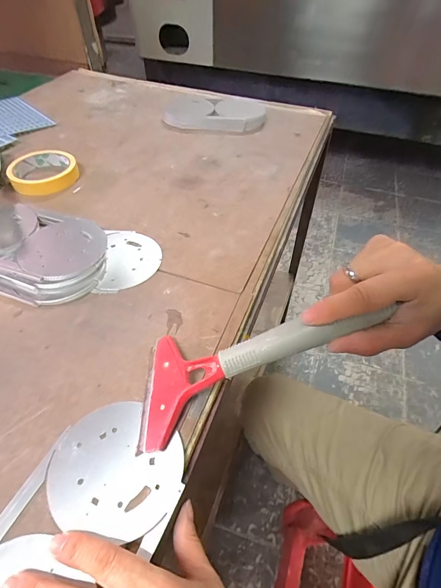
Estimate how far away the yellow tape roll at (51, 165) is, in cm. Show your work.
Opposite edges: (8, 180), (78, 166)
Physical span ≈ 10.9 cm
Span in the image = √((78 - 8)² + (180 - 166)²) = 71 px
Focal length ≈ 330 px
Depth = focal length × physical span / span in the image = 330 × 10.9 / 71 = 50.7 cm
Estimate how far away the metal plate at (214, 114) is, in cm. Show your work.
Opposite edges: (164, 111), (266, 117)
Physical span ≈ 19.6 cm
Span in the image = √((266 - 164)² + (117 - 111)²) = 102 px
Depth = focal length × physical span / span in the image = 330 × 19.6 / 102 = 63.4 cm
